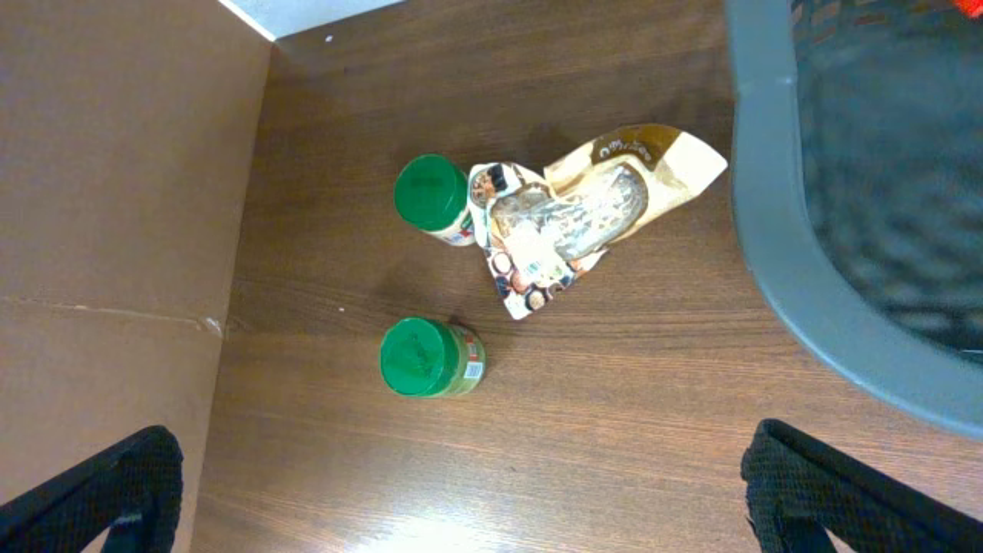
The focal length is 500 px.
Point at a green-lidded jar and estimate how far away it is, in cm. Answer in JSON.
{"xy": [432, 358], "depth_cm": 41.0}
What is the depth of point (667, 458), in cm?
39.7
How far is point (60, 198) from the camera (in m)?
0.481
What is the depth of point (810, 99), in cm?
38.0
